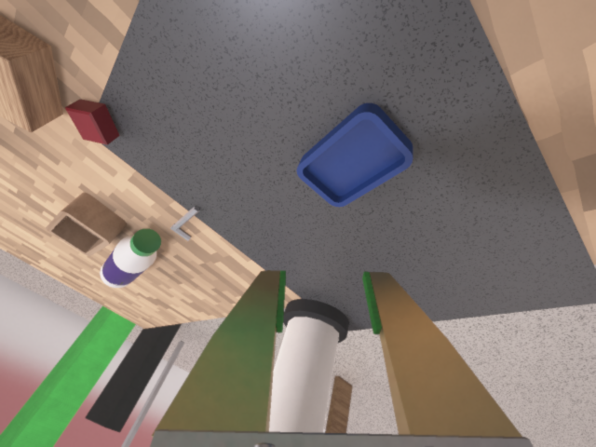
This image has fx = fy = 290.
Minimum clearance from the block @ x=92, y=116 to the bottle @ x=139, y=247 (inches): 4.5 inches
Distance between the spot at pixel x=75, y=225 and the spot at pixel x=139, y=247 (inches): 5.3 inches
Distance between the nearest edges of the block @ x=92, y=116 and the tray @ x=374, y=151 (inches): 6.4 inches
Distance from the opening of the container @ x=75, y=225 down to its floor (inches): 1.0 inches
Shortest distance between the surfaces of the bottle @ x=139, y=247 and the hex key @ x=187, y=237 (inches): 0.9 inches
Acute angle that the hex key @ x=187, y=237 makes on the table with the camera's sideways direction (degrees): 46°
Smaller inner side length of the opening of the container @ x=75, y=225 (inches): 1.8 inches
